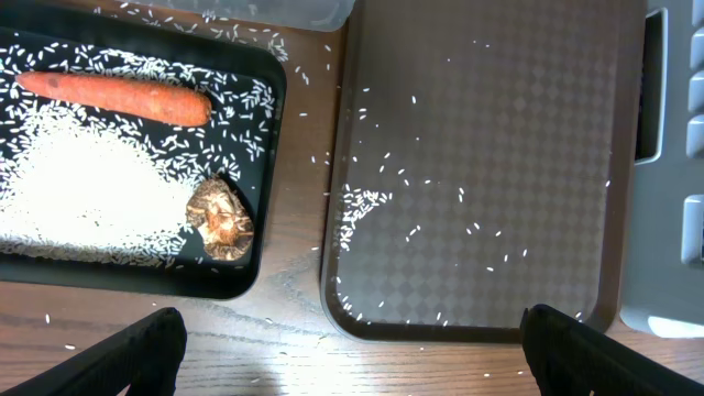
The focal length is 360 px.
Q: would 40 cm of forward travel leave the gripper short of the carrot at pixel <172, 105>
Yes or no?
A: no
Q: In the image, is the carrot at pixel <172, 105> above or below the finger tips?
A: above
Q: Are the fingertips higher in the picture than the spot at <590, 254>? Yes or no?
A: no
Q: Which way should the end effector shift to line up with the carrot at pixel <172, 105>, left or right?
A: left
